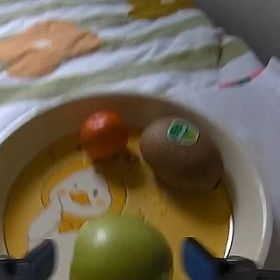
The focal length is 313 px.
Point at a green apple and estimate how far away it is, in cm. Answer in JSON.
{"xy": [120, 262], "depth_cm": 13.3}
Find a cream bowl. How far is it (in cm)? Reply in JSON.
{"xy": [264, 214], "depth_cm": 18.5}
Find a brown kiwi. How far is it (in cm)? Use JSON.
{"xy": [181, 153], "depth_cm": 20.8}
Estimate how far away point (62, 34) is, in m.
0.761
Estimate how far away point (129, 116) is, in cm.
26.1
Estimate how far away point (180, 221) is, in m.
0.214
